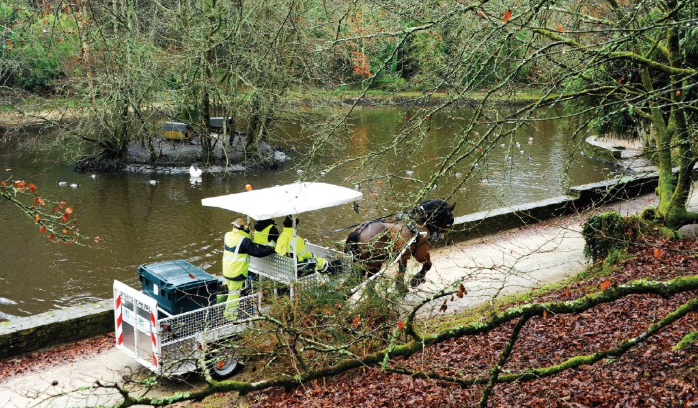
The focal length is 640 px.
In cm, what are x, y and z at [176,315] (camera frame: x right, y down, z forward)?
(-220, 142, 819)

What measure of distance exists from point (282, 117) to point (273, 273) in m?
17.9

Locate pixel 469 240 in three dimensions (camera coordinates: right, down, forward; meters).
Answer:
(2.73, 0.84, 14.59)

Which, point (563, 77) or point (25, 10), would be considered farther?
point (25, 10)

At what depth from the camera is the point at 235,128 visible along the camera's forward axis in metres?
28.5

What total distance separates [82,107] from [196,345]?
18.6m

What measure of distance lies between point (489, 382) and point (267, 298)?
4329mm

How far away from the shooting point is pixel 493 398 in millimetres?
6995

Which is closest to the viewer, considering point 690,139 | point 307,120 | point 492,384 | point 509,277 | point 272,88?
point 492,384

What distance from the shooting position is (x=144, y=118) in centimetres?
2324

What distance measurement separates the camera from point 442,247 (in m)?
14.0

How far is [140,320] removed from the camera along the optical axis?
8371mm

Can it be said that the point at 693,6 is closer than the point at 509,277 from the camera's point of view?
Yes

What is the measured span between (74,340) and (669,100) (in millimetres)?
9003

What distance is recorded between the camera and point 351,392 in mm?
7711

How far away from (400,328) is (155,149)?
2432 centimetres

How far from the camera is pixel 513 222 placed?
51.1 feet

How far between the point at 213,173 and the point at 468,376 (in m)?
21.0

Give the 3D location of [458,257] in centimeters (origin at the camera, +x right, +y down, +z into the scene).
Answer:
(228, 110, 1336)

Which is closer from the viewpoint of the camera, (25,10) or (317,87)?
(25,10)

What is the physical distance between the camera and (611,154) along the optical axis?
2785cm

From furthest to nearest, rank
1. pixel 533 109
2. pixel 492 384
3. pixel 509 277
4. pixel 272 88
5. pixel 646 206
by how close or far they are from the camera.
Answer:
pixel 272 88, pixel 646 206, pixel 509 277, pixel 533 109, pixel 492 384

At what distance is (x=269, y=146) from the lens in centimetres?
2948
